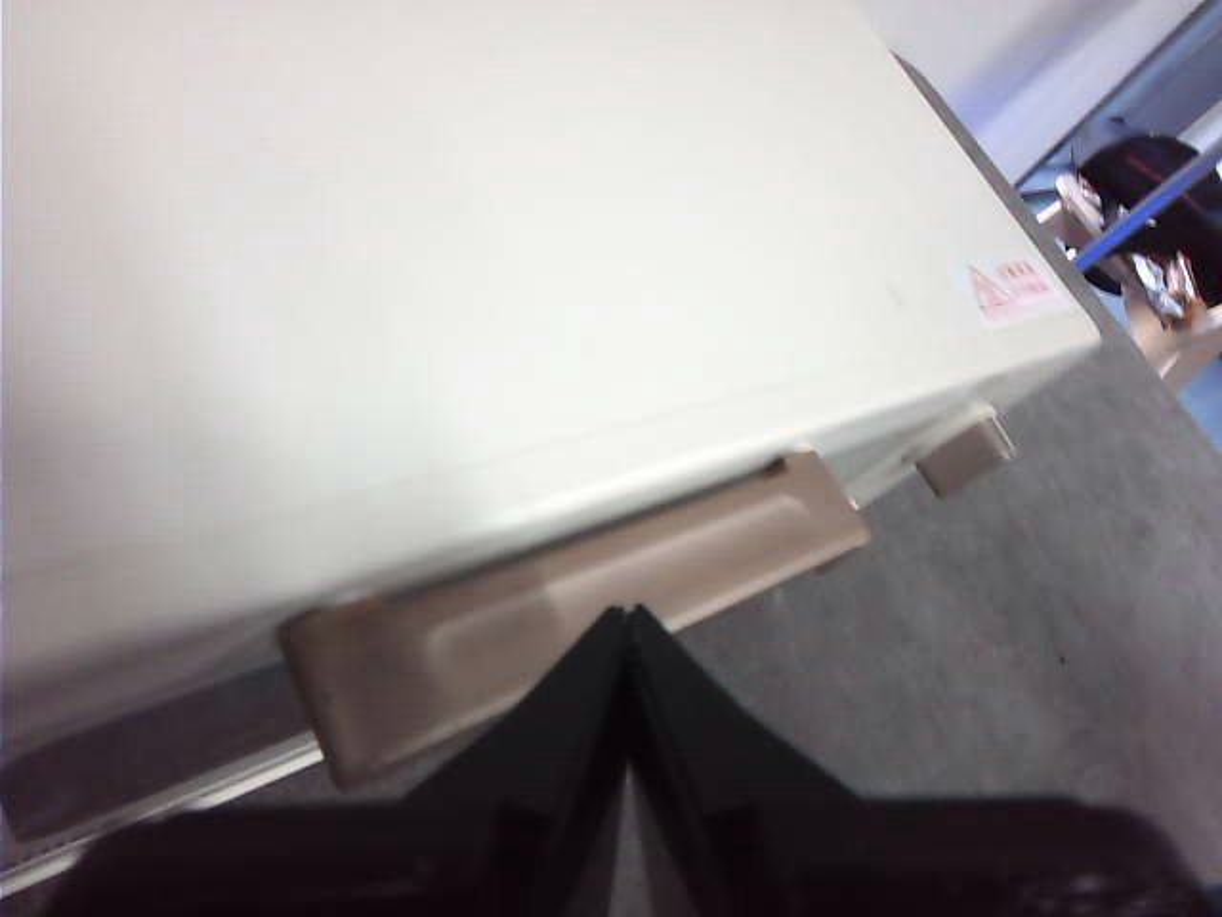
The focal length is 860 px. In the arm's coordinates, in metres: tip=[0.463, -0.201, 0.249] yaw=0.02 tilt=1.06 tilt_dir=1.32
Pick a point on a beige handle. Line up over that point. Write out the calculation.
Beige handle: pixel (575, 612)
Spot straight below the gripper: (565, 727)
Gap right in the picture ≈ 0.006 m
Gap up in the picture ≈ 0.028 m
Picture right, in the arm's axes = (cos(yaw), sin(yaw)) = (cos(0.02), sin(0.02)) = (1.000, 0.020)
Picture up, in the arm's axes = (-sin(yaw), cos(yaw)) = (-0.020, 1.000)
Move = gap right · picture right + gap up · picture up = 0.006 · (1.000, 0.020) + 0.028 · (-0.020, 1.000) = (0.005, 0.028) m
Goal = tip + move = (0.463, -0.201) + (0.005, 0.028) = (0.468, -0.173) m
Distance to move = √(0.005² + 0.028²) = 0.028 m
Lined up before moving (within 0.02 m)? 0.028 ≥ 0.02, so no
